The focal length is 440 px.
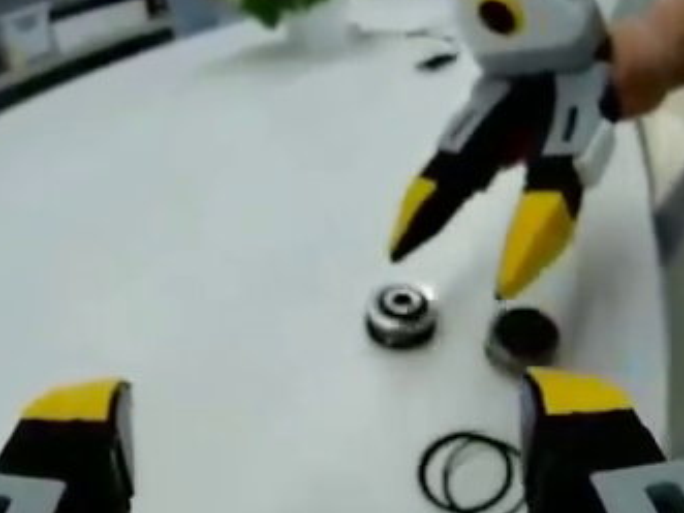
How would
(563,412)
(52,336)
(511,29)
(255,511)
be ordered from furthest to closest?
(52,336), (511,29), (255,511), (563,412)

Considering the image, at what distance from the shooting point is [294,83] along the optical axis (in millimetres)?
674

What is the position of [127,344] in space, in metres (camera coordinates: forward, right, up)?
(0.258, -0.137, -0.062)

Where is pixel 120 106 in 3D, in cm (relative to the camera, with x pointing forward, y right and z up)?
(66.9, -39.1, 25.2)

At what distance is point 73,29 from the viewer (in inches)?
72.73

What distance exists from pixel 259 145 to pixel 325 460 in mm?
374

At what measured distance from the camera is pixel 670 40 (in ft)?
0.647

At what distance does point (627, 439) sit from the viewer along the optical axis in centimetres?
7.4

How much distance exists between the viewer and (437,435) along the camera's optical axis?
205 mm

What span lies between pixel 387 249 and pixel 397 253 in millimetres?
89

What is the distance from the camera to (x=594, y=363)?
0.730ft

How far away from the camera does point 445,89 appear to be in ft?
1.968

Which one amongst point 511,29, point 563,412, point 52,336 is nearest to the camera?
point 563,412

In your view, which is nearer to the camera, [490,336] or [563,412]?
[563,412]

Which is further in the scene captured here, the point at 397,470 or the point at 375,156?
the point at 375,156

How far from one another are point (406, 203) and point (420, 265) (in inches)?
3.12

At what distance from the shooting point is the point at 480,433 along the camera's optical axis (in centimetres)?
20.2

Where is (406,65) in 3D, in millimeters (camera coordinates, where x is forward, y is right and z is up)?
(719, 118, 334)

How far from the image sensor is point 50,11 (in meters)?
1.917

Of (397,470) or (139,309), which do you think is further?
(139,309)

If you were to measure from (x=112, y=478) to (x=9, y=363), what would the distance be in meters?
0.251

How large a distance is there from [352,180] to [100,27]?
2461 millimetres

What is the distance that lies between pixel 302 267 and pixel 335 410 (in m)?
0.120
